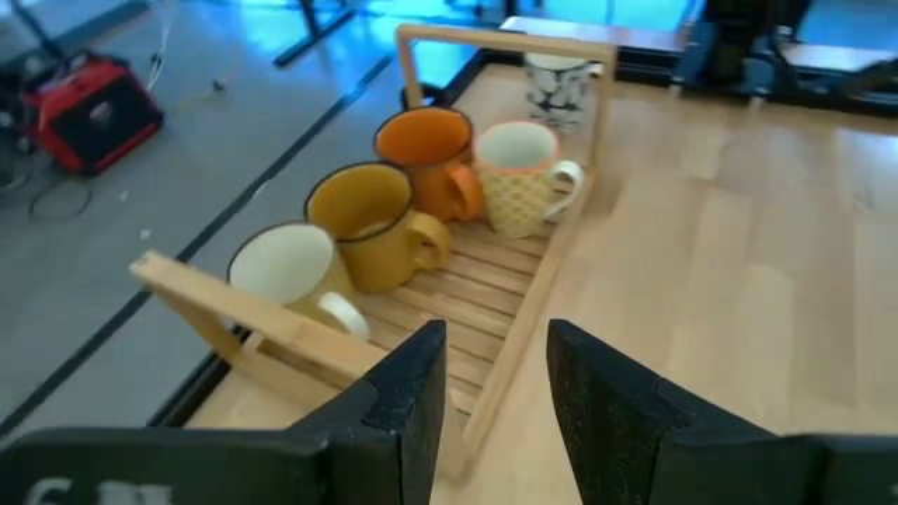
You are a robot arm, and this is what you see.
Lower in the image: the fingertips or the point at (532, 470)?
The point at (532, 470)
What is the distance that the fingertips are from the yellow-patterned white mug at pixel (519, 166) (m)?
0.396 meters
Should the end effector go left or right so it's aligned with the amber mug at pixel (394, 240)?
Left
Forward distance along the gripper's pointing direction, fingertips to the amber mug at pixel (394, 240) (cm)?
32.2 centimeters
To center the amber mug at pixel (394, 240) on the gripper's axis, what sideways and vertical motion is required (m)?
0.067 meters left, 0.079 meters down
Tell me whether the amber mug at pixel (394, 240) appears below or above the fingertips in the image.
Above
